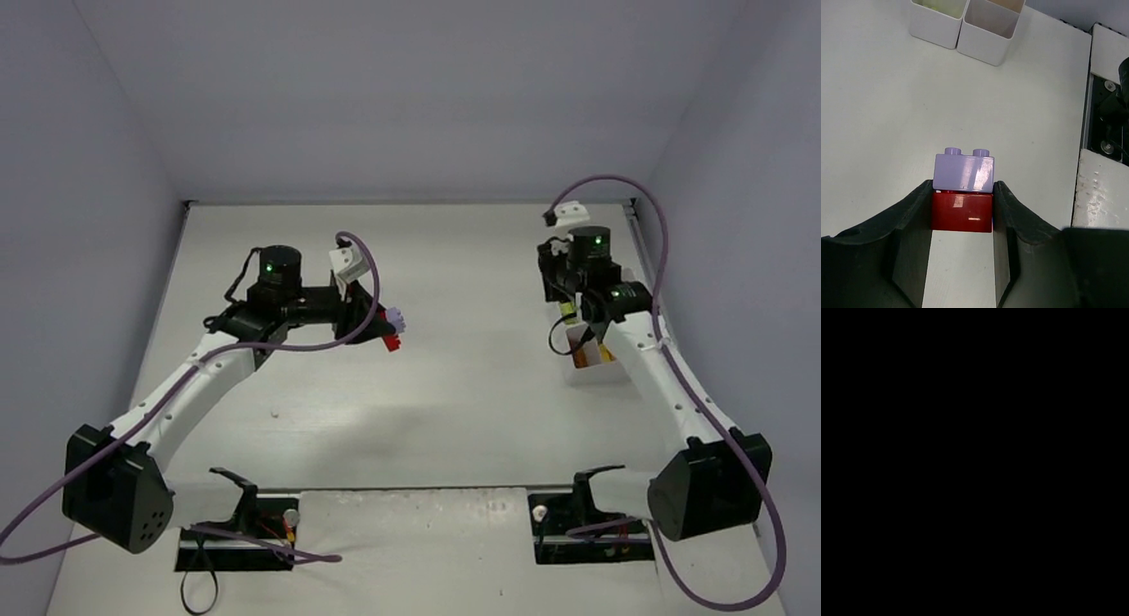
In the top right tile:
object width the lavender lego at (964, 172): 0.018 metres
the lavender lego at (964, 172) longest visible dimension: 0.030 metres
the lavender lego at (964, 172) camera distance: 0.129 metres
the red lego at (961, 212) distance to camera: 0.125 metres
